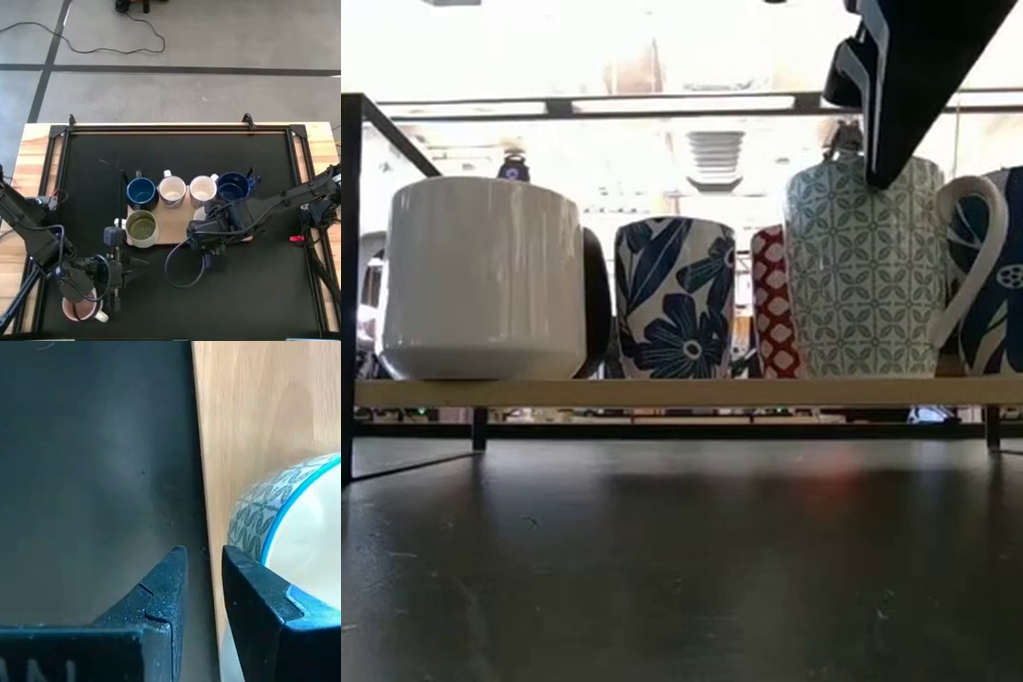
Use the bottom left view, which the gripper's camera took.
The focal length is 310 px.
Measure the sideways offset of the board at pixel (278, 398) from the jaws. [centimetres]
right 4.9

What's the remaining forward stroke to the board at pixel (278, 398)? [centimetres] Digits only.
10.8

